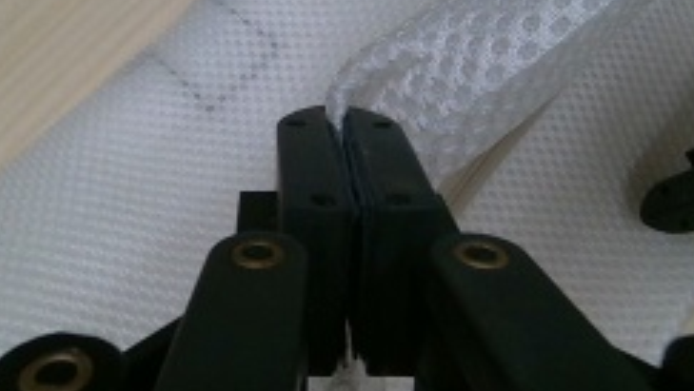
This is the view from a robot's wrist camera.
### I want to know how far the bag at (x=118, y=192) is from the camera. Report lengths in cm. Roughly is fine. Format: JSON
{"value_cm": 20}

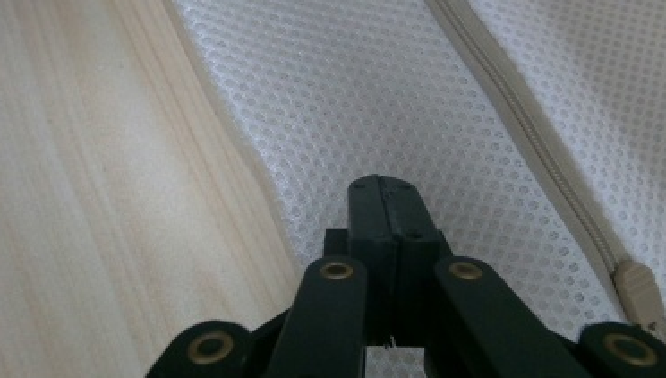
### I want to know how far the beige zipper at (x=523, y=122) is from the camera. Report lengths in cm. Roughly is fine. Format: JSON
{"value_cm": 10}

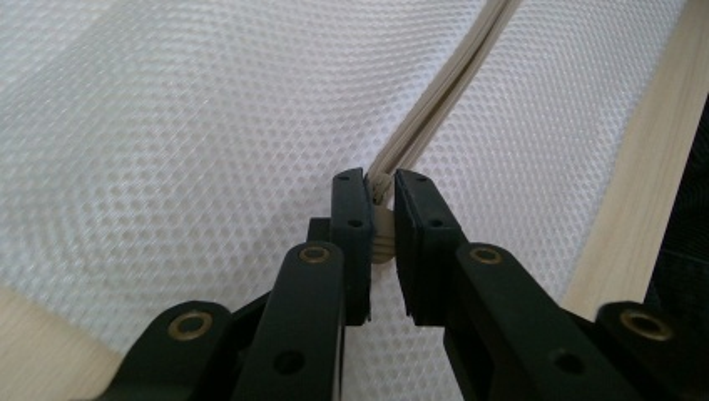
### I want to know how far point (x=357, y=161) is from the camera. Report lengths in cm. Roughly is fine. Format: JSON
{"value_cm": 13}

